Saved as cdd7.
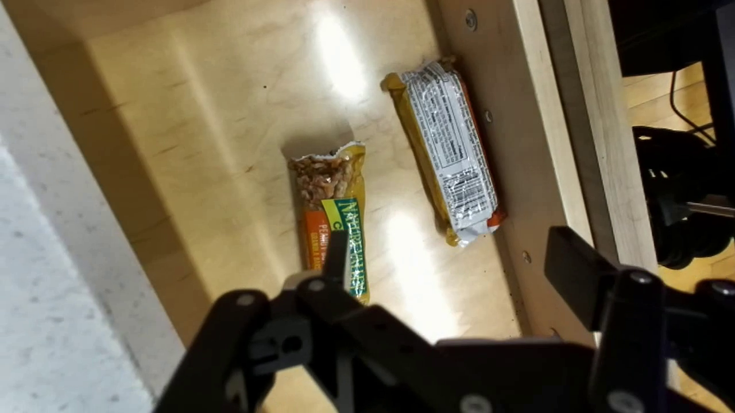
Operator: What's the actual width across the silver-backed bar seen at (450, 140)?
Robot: approximately 4.4 cm
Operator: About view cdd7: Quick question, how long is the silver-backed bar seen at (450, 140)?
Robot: approximately 12.3 cm
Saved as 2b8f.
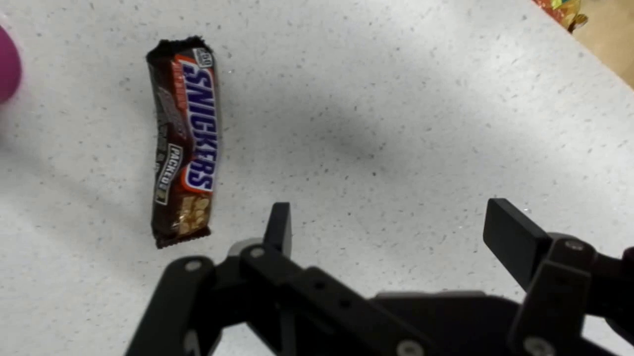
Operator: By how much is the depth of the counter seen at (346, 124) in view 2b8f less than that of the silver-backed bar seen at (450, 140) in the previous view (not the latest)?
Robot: 5.0 cm
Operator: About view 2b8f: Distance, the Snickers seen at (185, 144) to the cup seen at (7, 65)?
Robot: approximately 11.3 cm
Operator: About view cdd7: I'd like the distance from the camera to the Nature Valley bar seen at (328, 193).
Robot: approximately 26.3 cm
